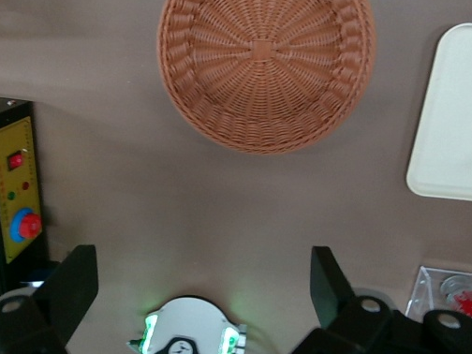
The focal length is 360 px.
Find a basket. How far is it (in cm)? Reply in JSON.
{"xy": [267, 29], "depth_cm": 52.4}
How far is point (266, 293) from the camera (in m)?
0.692
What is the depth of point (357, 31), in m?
0.479
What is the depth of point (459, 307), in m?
0.590
